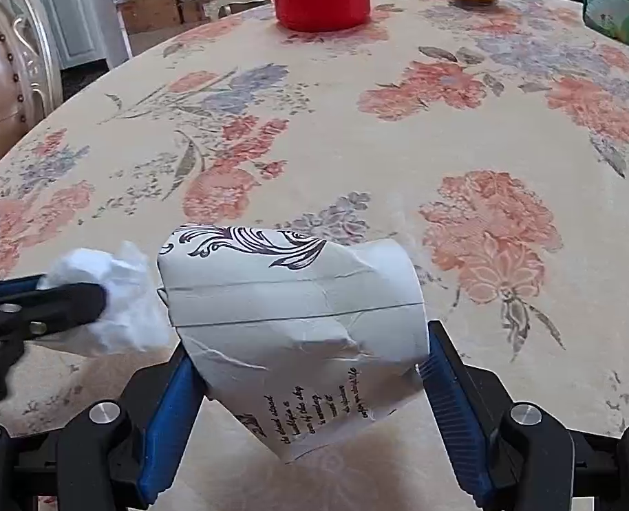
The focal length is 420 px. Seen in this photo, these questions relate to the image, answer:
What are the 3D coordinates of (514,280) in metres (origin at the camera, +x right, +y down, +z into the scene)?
(0.108, 0.015, 0.213)

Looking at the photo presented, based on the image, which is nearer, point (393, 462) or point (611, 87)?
point (393, 462)

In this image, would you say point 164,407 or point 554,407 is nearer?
point 164,407

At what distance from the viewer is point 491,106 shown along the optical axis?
13.47 inches

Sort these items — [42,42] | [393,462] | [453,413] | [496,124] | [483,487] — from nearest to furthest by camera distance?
[483,487]
[453,413]
[393,462]
[496,124]
[42,42]

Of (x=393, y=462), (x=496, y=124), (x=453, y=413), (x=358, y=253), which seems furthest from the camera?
(x=496, y=124)

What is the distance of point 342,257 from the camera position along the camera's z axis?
106 mm

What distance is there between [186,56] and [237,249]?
1.598 ft

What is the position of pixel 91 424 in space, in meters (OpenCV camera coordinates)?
(-0.043, 0.034, 0.070)

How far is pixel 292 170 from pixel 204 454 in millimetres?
200

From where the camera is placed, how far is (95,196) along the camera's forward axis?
0.974 ft

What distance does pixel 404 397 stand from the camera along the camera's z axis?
10.9cm

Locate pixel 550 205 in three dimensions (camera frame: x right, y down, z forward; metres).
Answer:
(0.157, -0.031, 0.250)

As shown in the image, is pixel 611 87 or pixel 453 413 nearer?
pixel 453 413

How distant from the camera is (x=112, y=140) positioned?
1.166 ft

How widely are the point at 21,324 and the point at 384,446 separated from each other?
147 millimetres

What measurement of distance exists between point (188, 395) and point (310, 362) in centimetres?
3.1

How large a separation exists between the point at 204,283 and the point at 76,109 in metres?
0.444

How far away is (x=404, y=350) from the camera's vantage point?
100 mm

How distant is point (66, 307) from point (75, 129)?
0.327 meters

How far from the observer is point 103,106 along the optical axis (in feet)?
1.365

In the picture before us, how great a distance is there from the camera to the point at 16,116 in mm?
473

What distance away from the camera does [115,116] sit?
1.290ft
